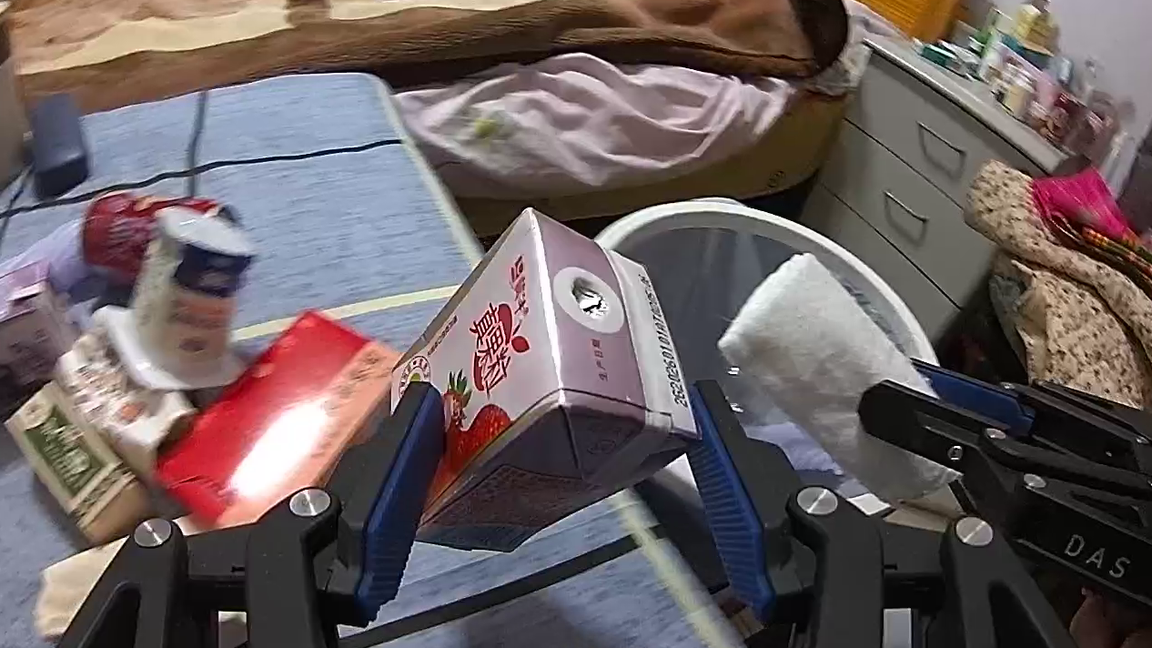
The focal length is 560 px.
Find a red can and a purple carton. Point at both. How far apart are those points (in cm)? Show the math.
Red can: at (119, 223), depth ≈ 21.6 cm
Purple carton: at (550, 359), depth ≈ 9.3 cm
Offset across the image ≈ 22.4 cm
Depth offset = 21.6 - 9.3 = 12.3 cm
Distance = sqrt(offset across the image^2 + depth offset^2) = sqrt(22.4^2 + 12.3^2) = 25.6 cm
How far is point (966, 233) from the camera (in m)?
0.727
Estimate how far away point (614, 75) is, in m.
0.704
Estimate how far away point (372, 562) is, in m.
0.067
